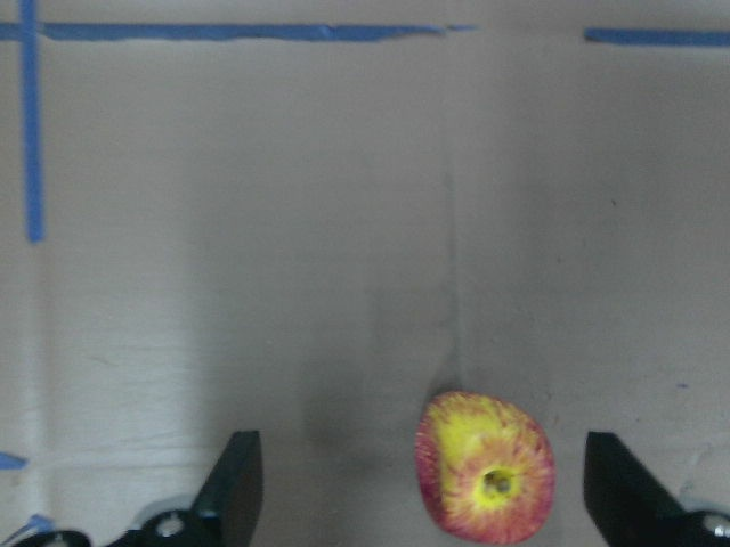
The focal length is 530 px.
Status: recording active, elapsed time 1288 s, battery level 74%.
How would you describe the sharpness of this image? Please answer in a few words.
Somewhat soft and slightly blurry.
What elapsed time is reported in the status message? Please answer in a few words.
1288 s.
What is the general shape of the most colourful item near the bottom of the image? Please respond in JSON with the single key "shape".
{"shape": "roundish"}
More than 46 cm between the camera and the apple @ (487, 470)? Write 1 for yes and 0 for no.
0
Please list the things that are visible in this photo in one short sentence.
The photo shows a red and yellow apple, strips of blue tape, and two dark gripper fingers over a plain greyish surface.
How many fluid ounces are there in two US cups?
There are 16 US fluid ounces in two US cups.
